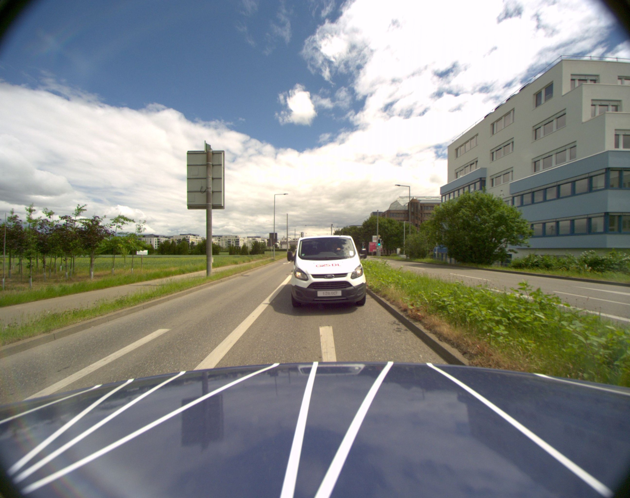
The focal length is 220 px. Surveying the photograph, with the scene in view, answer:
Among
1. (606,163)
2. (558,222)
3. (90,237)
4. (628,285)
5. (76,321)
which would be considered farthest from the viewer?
(558,222)

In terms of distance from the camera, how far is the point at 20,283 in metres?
16.6

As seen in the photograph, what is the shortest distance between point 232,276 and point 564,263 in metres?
22.3

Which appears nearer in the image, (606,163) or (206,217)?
(206,217)

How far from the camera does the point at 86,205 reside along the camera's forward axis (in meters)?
19.8

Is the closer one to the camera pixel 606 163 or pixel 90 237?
pixel 90 237

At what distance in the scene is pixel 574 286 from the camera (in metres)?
9.10

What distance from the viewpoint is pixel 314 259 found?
7.27m

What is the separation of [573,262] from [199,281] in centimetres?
2384

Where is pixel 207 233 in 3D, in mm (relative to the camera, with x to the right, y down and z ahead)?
(-6207, -1054, 12688)

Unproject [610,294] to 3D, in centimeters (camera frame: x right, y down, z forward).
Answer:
(989, 145, 744)

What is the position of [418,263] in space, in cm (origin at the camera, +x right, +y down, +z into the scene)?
(1065, 129, 2308)

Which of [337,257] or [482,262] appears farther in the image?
[482,262]

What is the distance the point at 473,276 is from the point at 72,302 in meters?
19.9

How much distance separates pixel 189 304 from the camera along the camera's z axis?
708 cm

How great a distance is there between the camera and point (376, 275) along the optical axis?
9.62 meters

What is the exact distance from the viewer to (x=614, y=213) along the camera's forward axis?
18.3m

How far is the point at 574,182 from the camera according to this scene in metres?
20.6

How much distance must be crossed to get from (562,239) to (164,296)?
32.3 meters

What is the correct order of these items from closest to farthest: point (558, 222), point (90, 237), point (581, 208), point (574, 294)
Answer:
point (574, 294), point (90, 237), point (581, 208), point (558, 222)

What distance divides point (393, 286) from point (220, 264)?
27124 mm

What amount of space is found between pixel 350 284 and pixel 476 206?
16420 mm

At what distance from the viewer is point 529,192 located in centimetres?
2488
